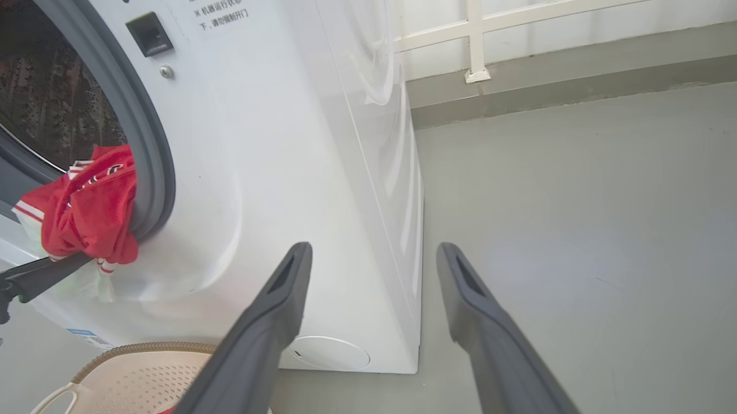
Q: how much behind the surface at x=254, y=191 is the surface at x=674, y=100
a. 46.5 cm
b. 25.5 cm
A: a.
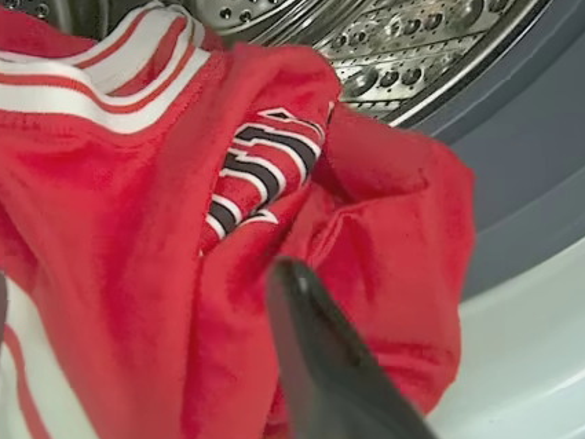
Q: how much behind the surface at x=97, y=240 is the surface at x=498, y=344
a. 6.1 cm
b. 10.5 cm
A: b.
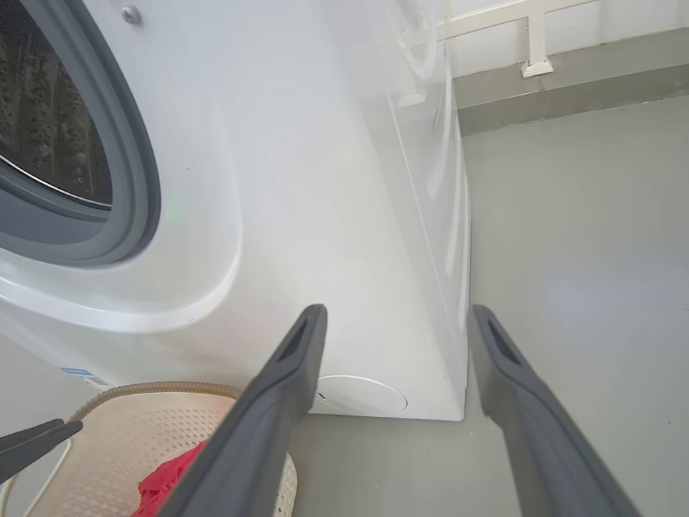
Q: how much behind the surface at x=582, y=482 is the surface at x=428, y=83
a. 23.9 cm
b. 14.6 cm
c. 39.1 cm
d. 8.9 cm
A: a.
